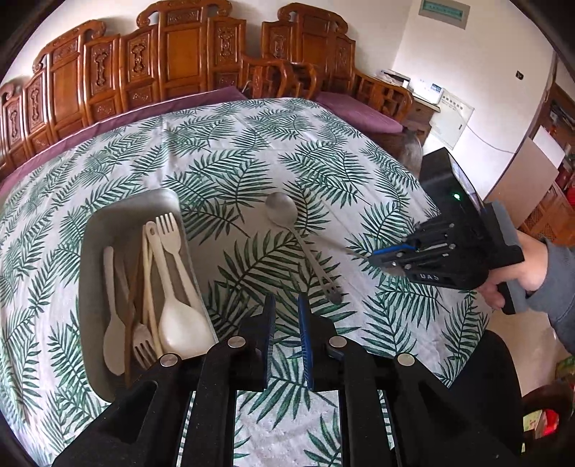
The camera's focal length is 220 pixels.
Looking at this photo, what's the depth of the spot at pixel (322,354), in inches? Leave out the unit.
3.0

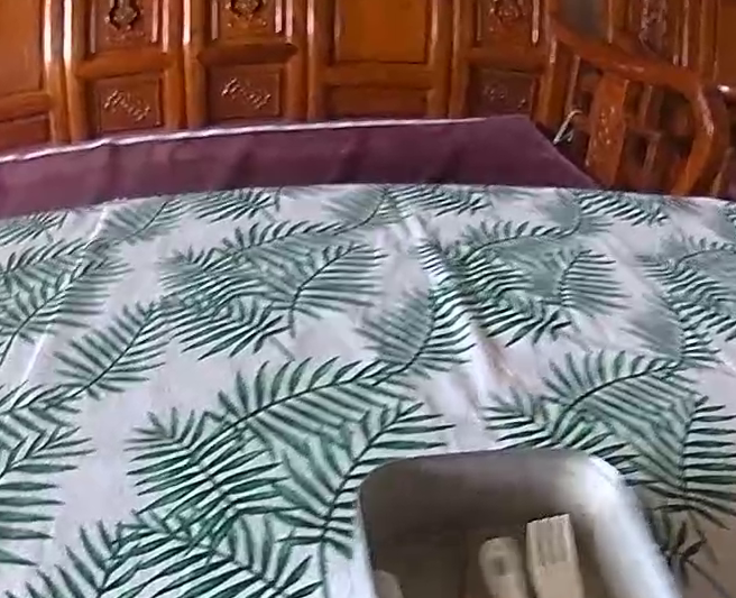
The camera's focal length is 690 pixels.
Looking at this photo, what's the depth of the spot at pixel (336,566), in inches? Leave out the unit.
12.0

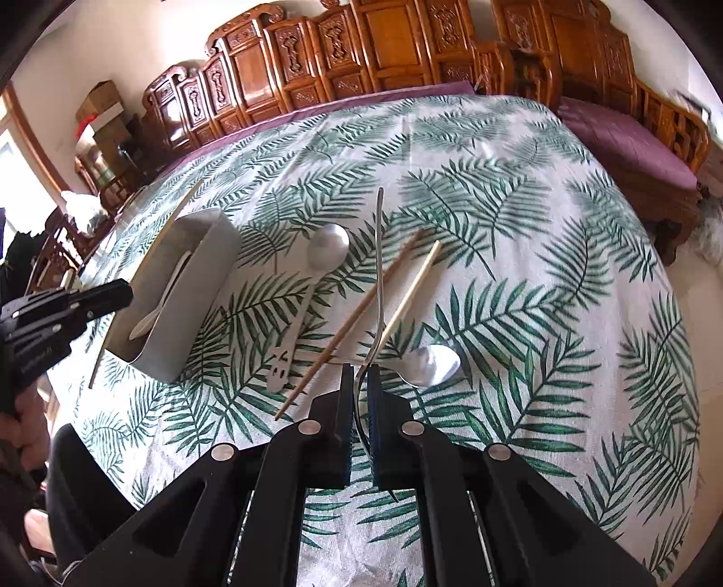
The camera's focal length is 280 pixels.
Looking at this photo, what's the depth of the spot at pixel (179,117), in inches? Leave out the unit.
46.7

